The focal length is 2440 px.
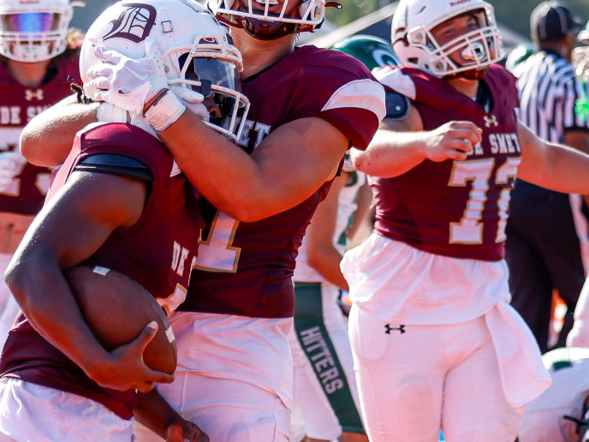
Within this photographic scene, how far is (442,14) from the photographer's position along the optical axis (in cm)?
716

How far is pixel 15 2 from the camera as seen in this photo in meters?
9.24

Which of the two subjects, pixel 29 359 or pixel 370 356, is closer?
pixel 29 359

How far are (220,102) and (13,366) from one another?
0.68 meters

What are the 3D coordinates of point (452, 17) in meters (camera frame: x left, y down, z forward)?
(-0.46, -0.60, 7.16)

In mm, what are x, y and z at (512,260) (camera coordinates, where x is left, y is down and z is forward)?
(-1143, 209, 12801)

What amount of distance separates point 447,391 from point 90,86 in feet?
7.75

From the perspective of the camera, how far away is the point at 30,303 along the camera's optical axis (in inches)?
170

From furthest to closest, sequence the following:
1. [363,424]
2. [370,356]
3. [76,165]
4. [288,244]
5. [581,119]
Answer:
[581,119], [363,424], [370,356], [288,244], [76,165]

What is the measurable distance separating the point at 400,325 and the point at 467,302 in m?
0.20

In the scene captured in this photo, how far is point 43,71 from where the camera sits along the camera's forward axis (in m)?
9.56

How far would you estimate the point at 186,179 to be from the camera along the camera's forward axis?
4750mm

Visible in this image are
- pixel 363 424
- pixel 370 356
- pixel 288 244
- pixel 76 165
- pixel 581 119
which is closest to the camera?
pixel 76 165

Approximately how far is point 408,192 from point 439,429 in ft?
2.43

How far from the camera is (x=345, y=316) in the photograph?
30.2 ft

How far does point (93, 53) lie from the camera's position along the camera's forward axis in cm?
478

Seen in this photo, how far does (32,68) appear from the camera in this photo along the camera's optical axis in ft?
31.2

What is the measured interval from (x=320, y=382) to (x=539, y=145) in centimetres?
150

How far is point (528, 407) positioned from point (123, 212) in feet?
10.5

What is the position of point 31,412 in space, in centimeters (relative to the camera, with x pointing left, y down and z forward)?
(49, 36, 455)

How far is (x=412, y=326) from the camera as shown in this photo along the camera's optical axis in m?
6.97

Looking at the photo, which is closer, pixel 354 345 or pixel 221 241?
pixel 221 241
